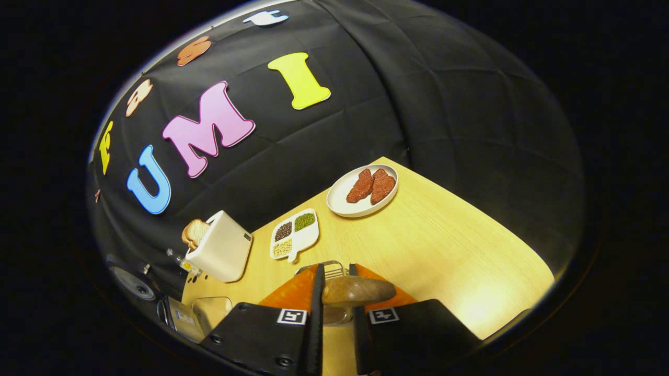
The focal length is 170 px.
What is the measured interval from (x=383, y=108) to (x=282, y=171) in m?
0.562

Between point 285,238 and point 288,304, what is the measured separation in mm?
378

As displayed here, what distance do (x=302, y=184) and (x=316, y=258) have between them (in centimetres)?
40.6

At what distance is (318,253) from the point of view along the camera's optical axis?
0.347 meters

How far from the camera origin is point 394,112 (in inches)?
27.56

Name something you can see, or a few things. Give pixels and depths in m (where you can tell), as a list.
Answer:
- spoon (356, 290): 0.076 m
- holder (335, 267)

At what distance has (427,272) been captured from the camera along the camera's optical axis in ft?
0.654

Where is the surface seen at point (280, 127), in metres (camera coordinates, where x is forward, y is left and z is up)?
(0.564, 0.210, 0.278)

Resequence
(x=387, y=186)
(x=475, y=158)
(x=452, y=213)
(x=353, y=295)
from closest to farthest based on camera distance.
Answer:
(x=353, y=295), (x=452, y=213), (x=387, y=186), (x=475, y=158)

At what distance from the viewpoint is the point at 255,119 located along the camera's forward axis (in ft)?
1.697

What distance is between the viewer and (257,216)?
0.653m

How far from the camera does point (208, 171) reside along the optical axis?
20.19 inches

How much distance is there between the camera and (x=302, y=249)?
14.42 inches

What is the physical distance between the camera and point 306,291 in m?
0.092

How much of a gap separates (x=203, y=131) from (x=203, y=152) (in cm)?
9.2

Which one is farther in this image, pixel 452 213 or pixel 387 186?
pixel 387 186

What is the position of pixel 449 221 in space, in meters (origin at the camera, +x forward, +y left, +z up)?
(0.253, -0.208, -0.060)

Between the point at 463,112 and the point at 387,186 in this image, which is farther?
the point at 463,112
